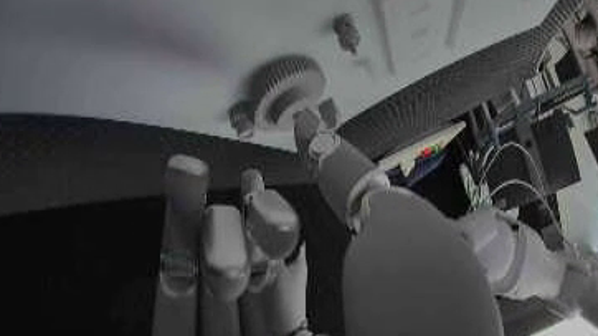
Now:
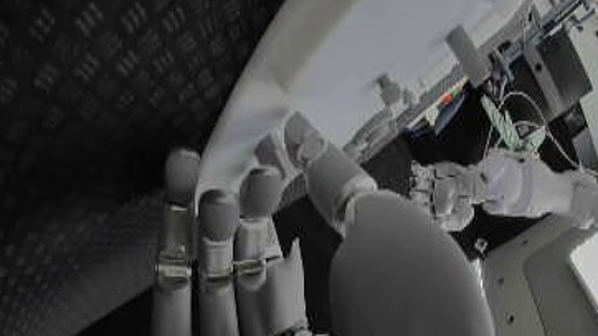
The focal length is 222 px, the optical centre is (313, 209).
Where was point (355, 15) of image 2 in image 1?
out of view
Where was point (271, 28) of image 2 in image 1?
out of view
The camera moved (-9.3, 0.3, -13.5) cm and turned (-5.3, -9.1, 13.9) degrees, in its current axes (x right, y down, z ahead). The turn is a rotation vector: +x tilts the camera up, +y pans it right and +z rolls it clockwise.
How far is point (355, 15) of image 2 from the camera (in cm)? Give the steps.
Match in image 1: out of view, so can't triangulate
Depth ≈ 6.5 cm
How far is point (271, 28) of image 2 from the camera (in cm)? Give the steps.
Match in image 1: out of view, so can't triangulate
Depth ≈ 7.1 cm
